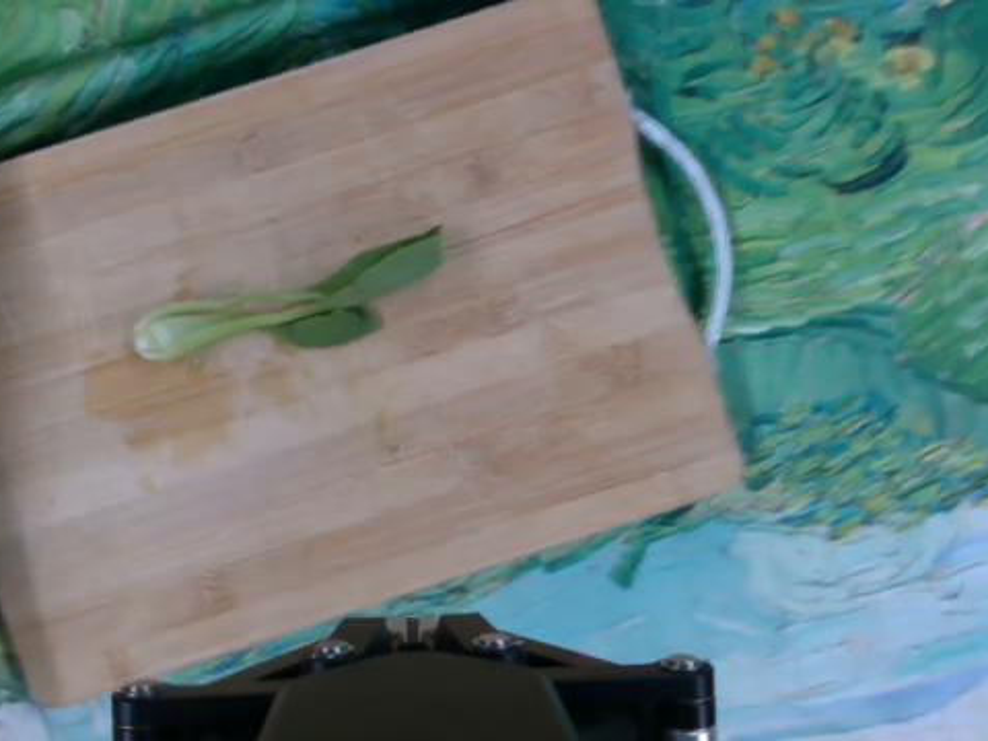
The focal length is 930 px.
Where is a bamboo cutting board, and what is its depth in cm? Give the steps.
Position in the image: (223, 501)
Endpoints: (226, 95), (388, 595)
Size in the image = √((388 − 226)² + (595 − 95)²) = 526 px
Real size ≈ 23.0 cm
Distance from the camera = focal length × real size / size in the image = 930 × 23.0 / 526 = 40.7 cm
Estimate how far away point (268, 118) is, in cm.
40.6
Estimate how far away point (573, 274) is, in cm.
40.8
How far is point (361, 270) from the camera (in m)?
0.385
